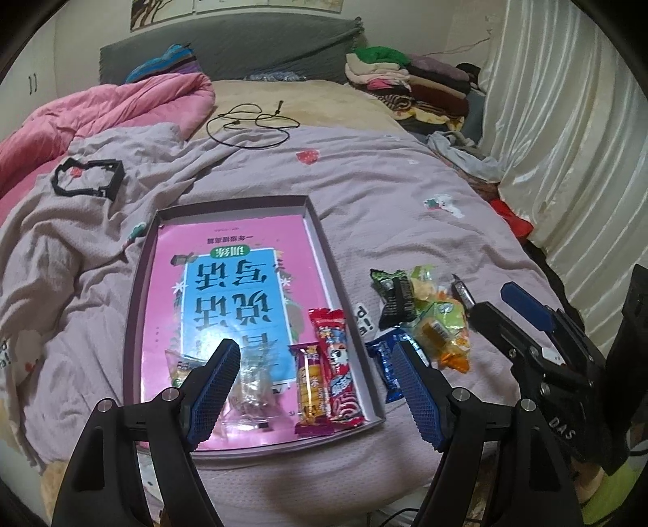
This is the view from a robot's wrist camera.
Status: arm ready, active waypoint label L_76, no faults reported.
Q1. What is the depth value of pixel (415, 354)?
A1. 0.100 metres

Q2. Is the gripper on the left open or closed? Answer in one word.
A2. Open

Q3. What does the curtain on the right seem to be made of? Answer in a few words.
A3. Shiny, satin-like fabric

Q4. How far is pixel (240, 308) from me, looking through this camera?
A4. 0.254 metres

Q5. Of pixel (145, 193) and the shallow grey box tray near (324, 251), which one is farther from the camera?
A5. pixel (145, 193)

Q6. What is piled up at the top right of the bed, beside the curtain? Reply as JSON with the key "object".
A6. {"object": "stack of folded clothes"}

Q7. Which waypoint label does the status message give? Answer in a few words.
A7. L_76

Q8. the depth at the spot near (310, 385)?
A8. 0.200 metres

